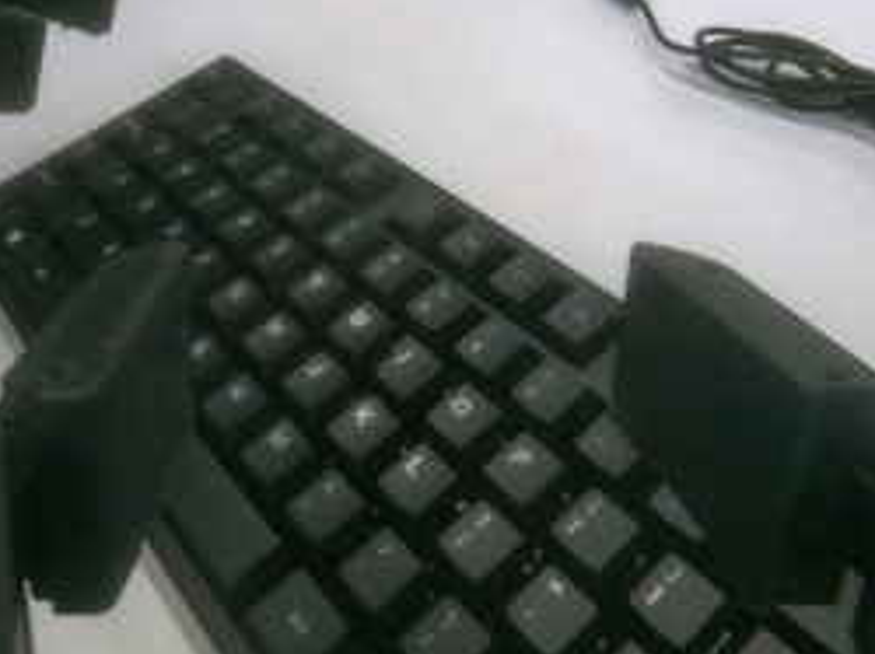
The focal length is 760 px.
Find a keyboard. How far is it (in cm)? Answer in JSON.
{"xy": [421, 512], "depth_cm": 16.5}
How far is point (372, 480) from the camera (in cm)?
17.4
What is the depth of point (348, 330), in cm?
20.2
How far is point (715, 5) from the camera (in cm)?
32.6
